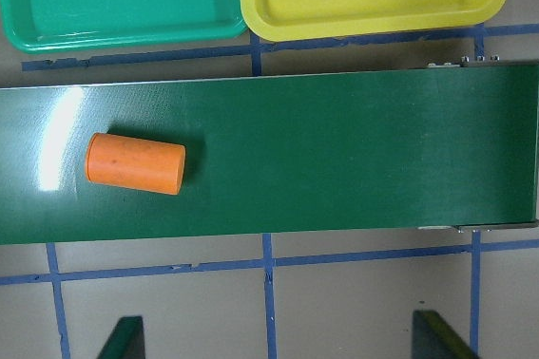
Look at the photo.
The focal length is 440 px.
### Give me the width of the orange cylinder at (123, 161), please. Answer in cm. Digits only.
4.4

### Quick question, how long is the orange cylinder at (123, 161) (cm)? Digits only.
8.7

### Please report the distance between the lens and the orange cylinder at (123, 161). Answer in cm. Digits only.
38.9

